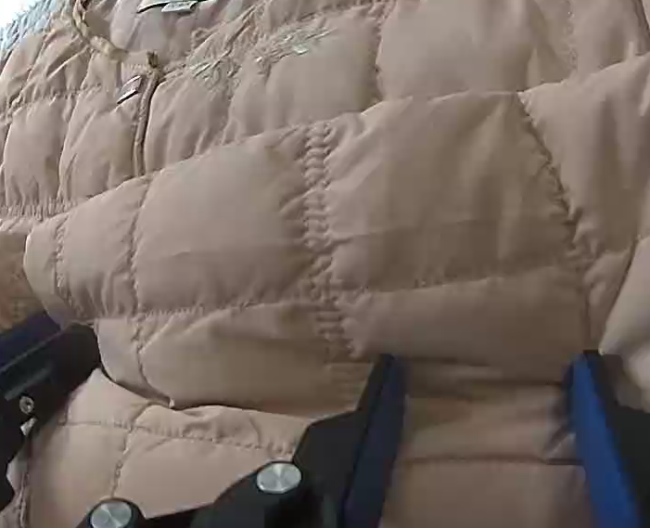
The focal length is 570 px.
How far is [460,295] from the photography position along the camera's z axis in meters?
0.11

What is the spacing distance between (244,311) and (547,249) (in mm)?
67

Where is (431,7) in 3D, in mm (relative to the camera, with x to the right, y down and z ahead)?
(26, -70, 144)

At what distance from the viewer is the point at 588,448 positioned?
0.287ft

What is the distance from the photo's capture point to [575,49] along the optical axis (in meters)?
0.12

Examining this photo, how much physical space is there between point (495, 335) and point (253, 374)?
0.06m

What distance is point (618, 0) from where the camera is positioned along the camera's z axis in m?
0.12

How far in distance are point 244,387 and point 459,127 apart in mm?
75

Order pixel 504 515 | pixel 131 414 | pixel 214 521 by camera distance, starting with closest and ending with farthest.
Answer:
1. pixel 214 521
2. pixel 504 515
3. pixel 131 414

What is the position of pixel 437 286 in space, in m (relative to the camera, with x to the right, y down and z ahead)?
(0.022, 0.004, 0.108)

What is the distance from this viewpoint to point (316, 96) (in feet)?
0.50

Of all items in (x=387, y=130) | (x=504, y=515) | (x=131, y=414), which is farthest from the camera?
(x=131, y=414)

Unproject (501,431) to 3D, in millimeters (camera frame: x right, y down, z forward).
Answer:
(33, 33, 104)

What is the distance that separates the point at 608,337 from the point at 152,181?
124 mm

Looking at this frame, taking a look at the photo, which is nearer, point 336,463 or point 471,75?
point 336,463

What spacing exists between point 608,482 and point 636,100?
0.07m

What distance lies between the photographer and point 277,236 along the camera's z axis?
12.2cm

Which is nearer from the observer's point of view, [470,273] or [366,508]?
[366,508]

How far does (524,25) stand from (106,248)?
0.13 meters

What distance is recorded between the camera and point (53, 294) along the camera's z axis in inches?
6.73

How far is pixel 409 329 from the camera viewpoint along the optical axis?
111 millimetres

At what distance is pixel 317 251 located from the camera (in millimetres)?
118

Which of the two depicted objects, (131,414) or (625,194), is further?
(131,414)
